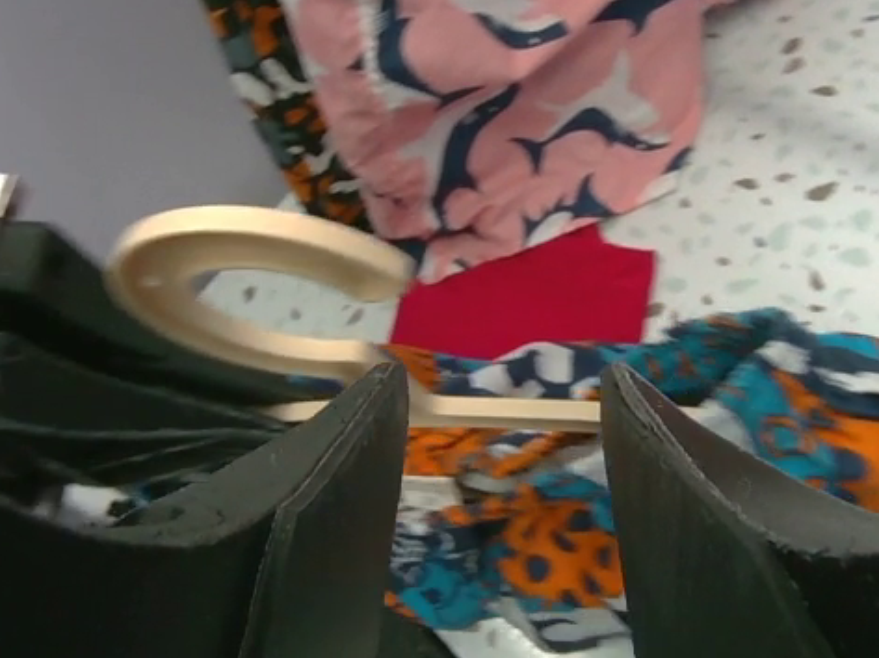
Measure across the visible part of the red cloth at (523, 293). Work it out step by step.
Actual span: about 22.7 cm
Edge pixels: (398, 308), (653, 278)
Span in pixels = sqrt((653 - 398)^2 + (308 - 278)^2) = 257 px
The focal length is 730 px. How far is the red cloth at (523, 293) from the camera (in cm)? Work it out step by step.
Distance = focal length * actual span / span in pixels = 730 * 22.7 / 257 = 64.5 cm
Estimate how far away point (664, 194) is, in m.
0.632
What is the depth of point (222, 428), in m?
0.240
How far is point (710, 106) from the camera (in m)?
0.655
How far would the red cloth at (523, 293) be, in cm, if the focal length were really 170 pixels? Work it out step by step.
Distance = focal length * actual span / span in pixels = 170 * 22.7 / 257 = 15.0 cm
